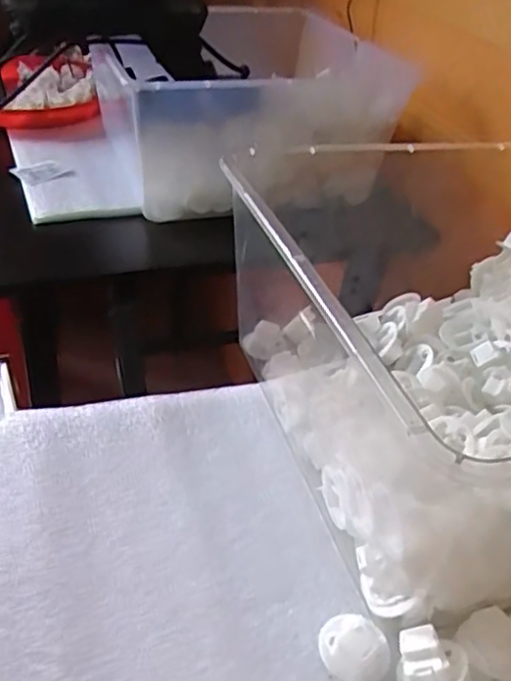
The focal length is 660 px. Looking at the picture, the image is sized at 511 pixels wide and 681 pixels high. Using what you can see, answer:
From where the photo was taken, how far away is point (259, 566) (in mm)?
357

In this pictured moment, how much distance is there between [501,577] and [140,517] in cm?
18.7

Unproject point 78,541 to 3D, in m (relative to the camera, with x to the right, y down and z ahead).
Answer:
(-0.094, 0.106, 0.354)

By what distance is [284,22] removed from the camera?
0.857 m

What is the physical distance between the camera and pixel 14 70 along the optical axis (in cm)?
88.4

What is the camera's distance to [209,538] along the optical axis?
36.8 centimetres

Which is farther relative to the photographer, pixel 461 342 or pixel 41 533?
pixel 461 342

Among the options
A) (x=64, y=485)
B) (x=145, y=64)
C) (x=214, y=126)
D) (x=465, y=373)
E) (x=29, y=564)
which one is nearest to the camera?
(x=29, y=564)

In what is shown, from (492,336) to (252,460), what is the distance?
0.197m

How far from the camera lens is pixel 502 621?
0.318 meters

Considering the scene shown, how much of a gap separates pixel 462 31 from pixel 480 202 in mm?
178

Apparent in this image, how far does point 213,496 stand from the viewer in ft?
1.277

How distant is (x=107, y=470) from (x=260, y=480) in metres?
0.092

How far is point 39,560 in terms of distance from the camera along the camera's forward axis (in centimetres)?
34.2

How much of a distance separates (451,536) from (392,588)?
0.158 feet

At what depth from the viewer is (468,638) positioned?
1.059 feet

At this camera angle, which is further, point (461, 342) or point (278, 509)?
point (461, 342)

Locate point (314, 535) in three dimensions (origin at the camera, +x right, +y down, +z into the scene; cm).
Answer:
(3.3, 10.9, 37.7)

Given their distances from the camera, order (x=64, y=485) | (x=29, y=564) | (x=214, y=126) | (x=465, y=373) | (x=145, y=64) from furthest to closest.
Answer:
(x=145, y=64) > (x=214, y=126) > (x=465, y=373) > (x=64, y=485) > (x=29, y=564)

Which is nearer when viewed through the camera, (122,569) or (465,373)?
(122,569)

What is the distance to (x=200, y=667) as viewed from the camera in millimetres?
310

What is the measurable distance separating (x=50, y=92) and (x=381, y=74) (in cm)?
47.0

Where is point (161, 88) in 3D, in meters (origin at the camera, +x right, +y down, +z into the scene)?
(-0.082, -0.218, 0.562)
